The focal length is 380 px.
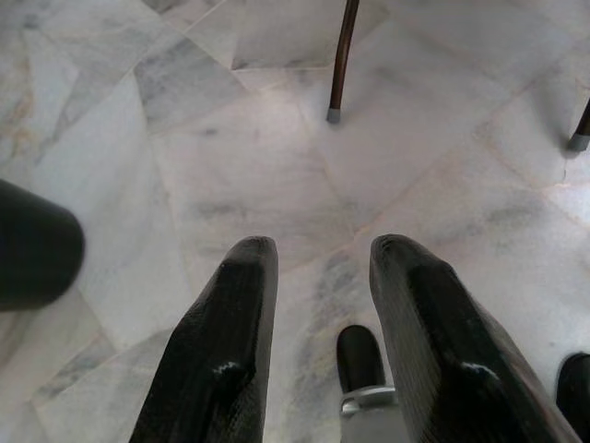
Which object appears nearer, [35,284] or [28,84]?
[35,284]

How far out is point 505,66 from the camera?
2.253 ft

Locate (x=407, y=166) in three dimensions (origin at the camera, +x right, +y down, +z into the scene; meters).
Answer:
(0.192, -0.100, 0.672)

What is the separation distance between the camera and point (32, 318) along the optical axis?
804mm

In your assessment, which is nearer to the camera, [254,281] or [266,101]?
[254,281]

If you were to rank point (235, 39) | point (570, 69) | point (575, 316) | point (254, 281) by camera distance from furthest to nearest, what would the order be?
point (235, 39)
point (570, 69)
point (575, 316)
point (254, 281)

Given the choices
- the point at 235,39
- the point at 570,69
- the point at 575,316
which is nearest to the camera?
the point at 575,316

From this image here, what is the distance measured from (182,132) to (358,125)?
368 mm

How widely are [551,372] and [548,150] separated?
1.160 feet

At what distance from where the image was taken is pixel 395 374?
3.32 inches

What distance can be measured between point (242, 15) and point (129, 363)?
0.764m

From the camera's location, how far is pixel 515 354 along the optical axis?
0.195ft

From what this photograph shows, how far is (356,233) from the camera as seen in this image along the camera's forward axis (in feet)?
2.162

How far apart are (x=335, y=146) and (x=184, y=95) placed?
35.9 centimetres

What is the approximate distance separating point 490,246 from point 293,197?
1.138ft

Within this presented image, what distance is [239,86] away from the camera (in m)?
0.790

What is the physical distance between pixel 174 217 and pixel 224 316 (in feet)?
2.394

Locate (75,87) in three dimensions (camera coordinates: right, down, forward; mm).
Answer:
(-535, -320, 882)

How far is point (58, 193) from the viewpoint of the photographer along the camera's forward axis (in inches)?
33.03

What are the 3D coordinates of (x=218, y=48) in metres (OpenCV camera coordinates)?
(-0.180, -0.383, 0.822)

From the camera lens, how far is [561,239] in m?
0.595

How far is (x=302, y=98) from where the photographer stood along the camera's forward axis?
0.751m

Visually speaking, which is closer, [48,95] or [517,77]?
[517,77]
